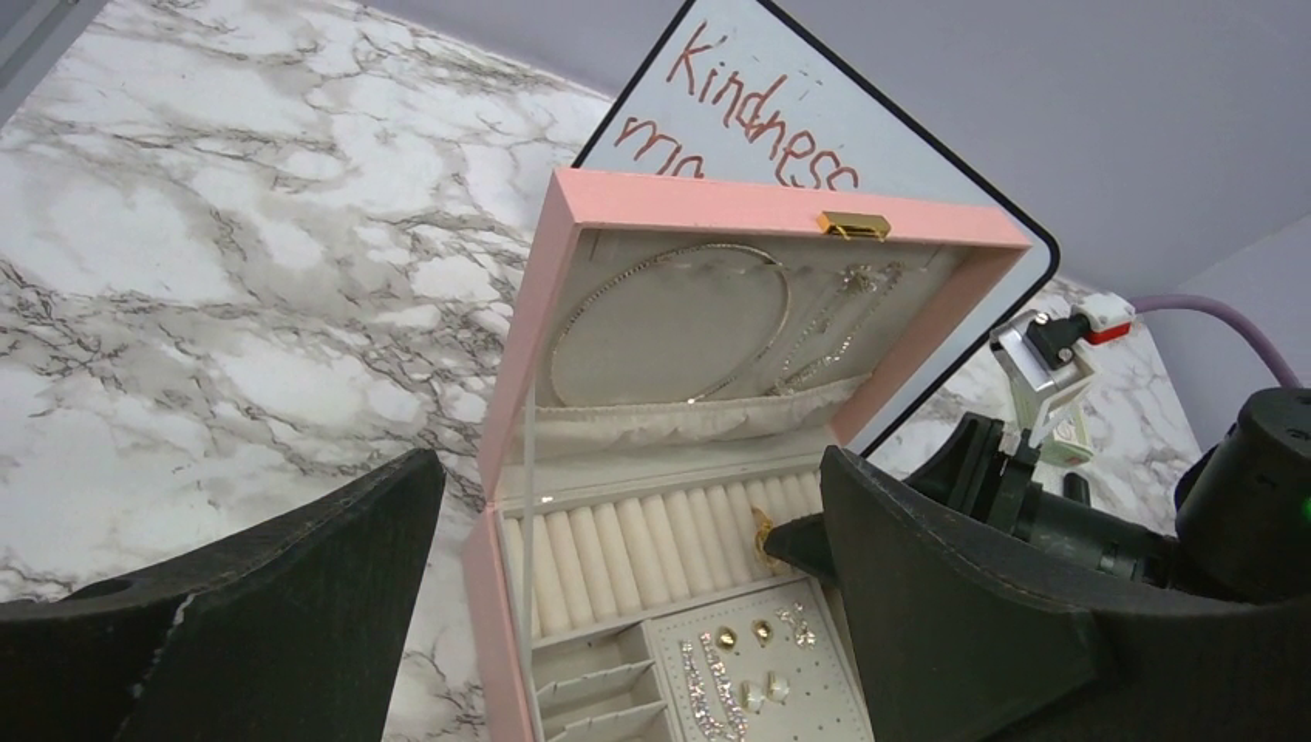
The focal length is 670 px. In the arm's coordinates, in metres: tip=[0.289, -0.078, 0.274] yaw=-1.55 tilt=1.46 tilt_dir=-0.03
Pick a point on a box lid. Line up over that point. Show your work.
Box lid: at (735, 308)
Where the gripper would land: (445, 664)
Offset right in the image ≈ 0.076 m
Offset up in the image ≈ 0.122 m
Image right, in the arm's axes = (cos(yaw), sin(yaw)) = (cos(-1.55), sin(-1.55)) = (0.021, -1.000)
Image up, in the arm's axes = (-sin(yaw), cos(yaw)) = (1.000, 0.021)
Move = offset right × image right + offset up × image up = 0.076 × (0.021, -1.000) + 0.122 × (1.000, 0.021) = (0.124, -0.073) m
Target = tip + move = (0.289, -0.078) + (0.124, -0.073) = (0.413, -0.151) m
Length of the move = √(0.124² + (-0.073)²) = 0.144 m
Lined up before moving (within 0.02 m)? 0.144 ≥ 0.02, so no
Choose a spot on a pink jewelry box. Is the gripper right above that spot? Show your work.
Pink jewelry box: at (803, 313)
Where the gripper would land: (445, 664)
Offset right in the image ≈ 0.115 m
Offset up in the image ≈ 0.135 m
Image right, in the arm's axes = (cos(yaw), sin(yaw)) = (cos(-1.55), sin(-1.55)) = (0.021, -1.000)
Image up, in the arm's axes = (-sin(yaw), cos(yaw)) = (1.000, 0.021)
Move = offset right × image right + offset up × image up = 0.115 × (0.021, -1.000) + 0.135 × (1.000, 0.021) = (0.137, -0.112) m
Target = tip + move = (0.289, -0.078) + (0.137, -0.112) = (0.426, -0.190) m
Length of the move = √(0.137² + (-0.112)²) = 0.177 m
Lined up (within 0.02 m)? 0.177 ≥ 0.02, so no
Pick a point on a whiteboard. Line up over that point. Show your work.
Whiteboard: at (744, 107)
Where the gripper would land: (445, 664)
Offset right in the image ≈ 0.115 m
Offset up in the image ≈ 0.330 m
Image right, in the arm's axes = (cos(yaw), sin(yaw)) = (cos(-1.55), sin(-1.55)) = (0.021, -1.000)
Image up, in the arm's axes = (-sin(yaw), cos(yaw)) = (1.000, 0.021)
Move = offset right × image right + offset up × image up = 0.115 × (0.021, -1.000) + 0.330 × (1.000, 0.021) = (0.332, -0.108) m
Target = tip + move = (0.289, -0.078) + (0.332, -0.108) = (0.621, -0.186) m
Length of the move = √(0.332² + (-0.108)²) = 0.349 m
Lined up before moving (within 0.02 m)? 0.349 ≥ 0.02, so no
